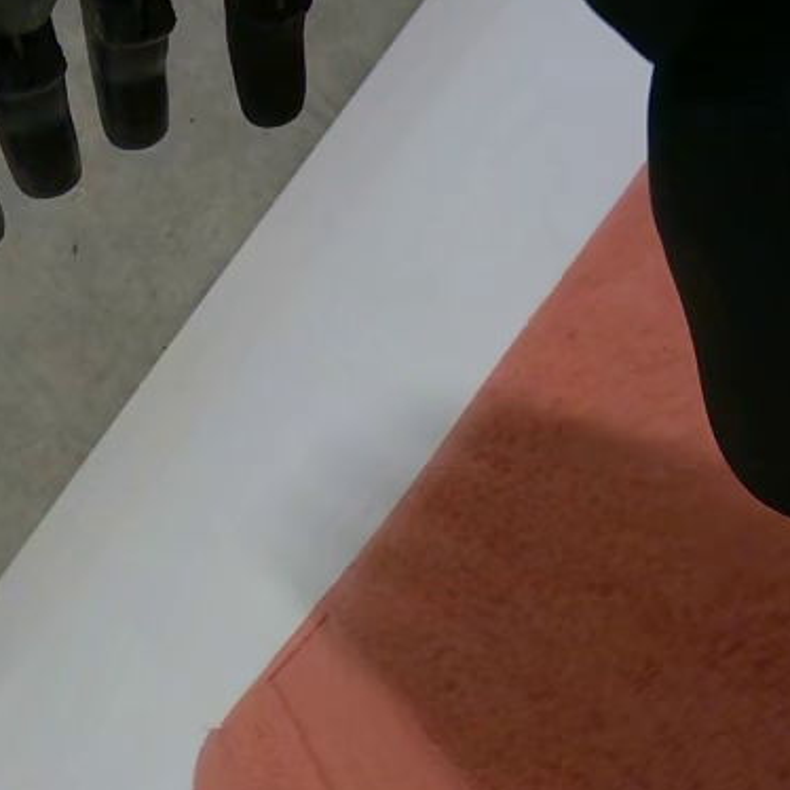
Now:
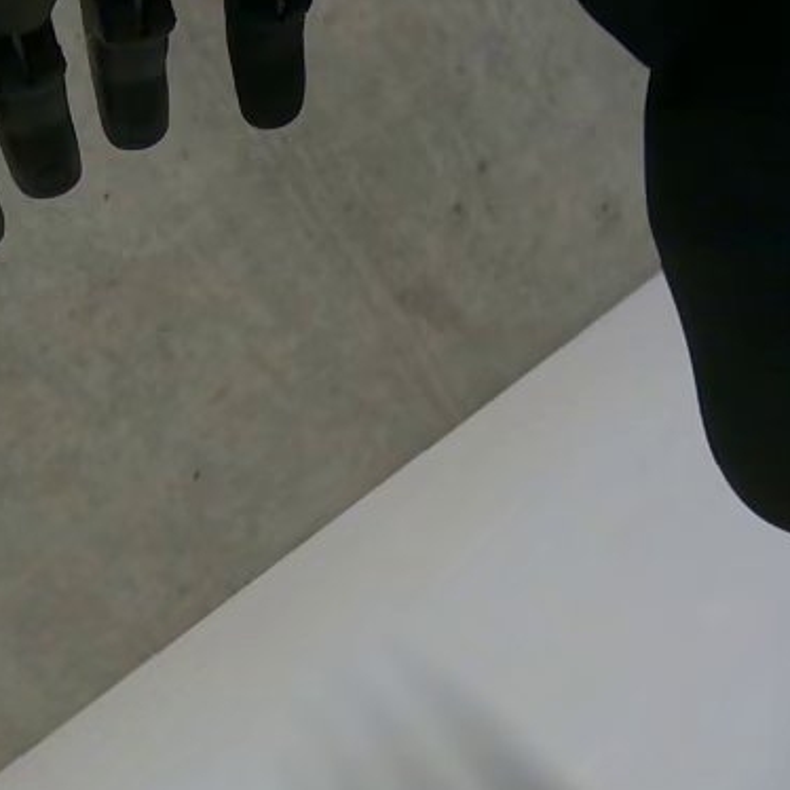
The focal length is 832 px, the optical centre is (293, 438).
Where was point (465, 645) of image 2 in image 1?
[404, 286]
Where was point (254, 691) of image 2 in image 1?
[203, 426]
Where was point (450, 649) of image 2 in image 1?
[390, 297]
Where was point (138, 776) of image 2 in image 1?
[113, 545]
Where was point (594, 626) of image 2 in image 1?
[532, 207]
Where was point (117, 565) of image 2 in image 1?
[23, 368]
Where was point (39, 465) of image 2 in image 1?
out of view
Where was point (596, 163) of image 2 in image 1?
out of view
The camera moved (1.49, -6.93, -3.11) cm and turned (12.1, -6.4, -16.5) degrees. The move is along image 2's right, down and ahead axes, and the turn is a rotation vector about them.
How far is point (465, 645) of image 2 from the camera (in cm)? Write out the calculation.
Same point in image 1: (404, 286)
Lens distortion: small
Corrected for the turn = (404, 286) rotated by (-12.1, 6.4, 16.5) degrees = (512, 511)
Shift in y = 511 - 645 = -134 px
Pixels from centre = 511 - 438 = 73 px
Depth = (focal length × move down - pixels from centre × move ahead) / shift = (832 × (-6.93) - 73 × (-3.11)) / (-134) = (-5765.76 - (-227.03)) / (-134) = -5538.73 / (-134) = 41.3 cm
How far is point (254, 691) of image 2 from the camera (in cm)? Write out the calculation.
Same point in image 1: (203, 426)
Lens distortion: small
Corrected for the turn = (203, 426) rotated by (-12.1, 6.4, 16.5) degrees = (276, 589)
Shift in y = 589 - 691 = -102 px
Pixels from centre = 589 - 438 = 151 px
Depth = (focal length × move down - pixels from centre × move ahead) / shift = (832 × (-6.93) - 151 × (-3.11)) / (-102) = (-5765.76 - (-469.61)) / (-102) = -5296.15 / (-102) = 51.9 cm
